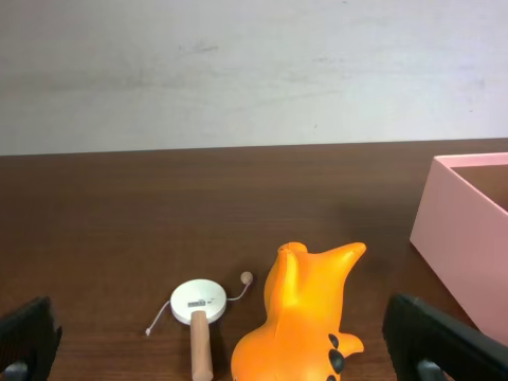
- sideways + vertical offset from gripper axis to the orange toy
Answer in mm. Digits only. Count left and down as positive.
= (-45, +104)
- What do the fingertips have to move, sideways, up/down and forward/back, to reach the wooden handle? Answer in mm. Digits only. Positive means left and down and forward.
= (+17, +148, +107)
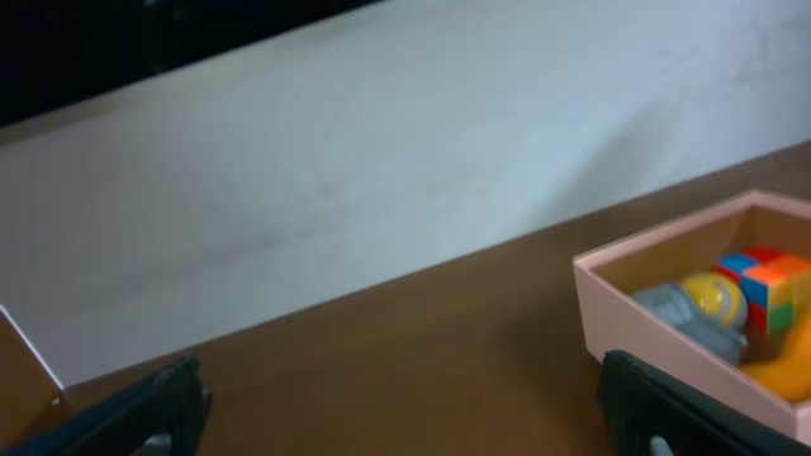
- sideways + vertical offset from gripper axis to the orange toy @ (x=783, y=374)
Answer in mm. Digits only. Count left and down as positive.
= (-236, +121)
